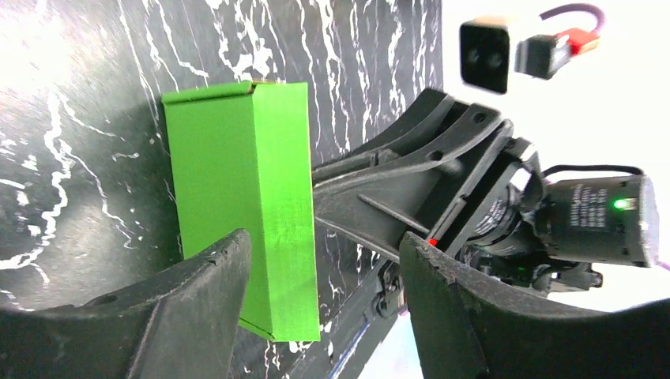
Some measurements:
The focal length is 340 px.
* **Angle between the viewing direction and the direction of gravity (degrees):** 58
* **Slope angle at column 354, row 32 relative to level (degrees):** 0
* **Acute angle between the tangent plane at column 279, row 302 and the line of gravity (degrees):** 36
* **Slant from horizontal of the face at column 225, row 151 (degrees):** 88
